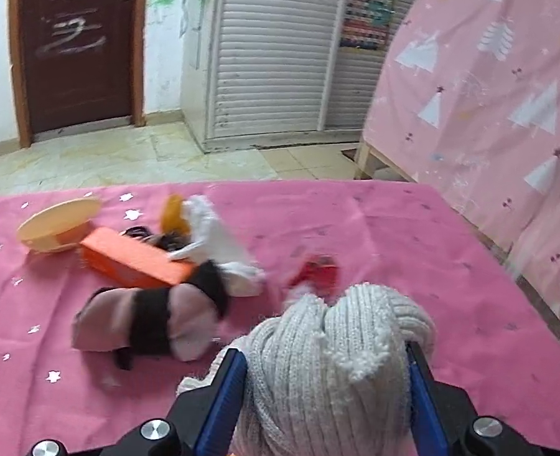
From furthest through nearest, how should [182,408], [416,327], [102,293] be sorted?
[102,293]
[416,327]
[182,408]

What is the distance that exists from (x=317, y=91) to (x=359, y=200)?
6.735 feet

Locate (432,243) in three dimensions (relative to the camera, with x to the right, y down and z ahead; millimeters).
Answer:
(144, 14, 340)

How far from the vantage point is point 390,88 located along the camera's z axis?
5.530 ft

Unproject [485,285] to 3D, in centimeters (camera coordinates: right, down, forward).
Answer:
(18.0, 4.8, 29.9)

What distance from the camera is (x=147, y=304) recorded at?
198 millimetres

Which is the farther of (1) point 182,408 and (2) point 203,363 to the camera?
(2) point 203,363

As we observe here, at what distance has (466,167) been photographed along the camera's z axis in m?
1.390

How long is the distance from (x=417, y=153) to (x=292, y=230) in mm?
1431

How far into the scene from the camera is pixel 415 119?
5.172 feet

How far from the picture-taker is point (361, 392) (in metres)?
0.089

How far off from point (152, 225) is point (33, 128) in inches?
100.57

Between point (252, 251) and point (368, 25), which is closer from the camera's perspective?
point (252, 251)

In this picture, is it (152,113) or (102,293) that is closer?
(102,293)

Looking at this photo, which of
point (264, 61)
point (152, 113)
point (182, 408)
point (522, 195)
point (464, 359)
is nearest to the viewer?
point (182, 408)

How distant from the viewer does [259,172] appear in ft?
6.753

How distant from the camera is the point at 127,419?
0.176m

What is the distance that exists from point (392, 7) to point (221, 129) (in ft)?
4.465

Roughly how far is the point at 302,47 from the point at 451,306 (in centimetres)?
208.8

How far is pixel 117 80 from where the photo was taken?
2.302 meters

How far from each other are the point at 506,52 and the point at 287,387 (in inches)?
62.64

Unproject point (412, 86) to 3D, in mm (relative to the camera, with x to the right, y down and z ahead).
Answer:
(582, -649, 1573)

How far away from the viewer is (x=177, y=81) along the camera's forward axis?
245.8 centimetres
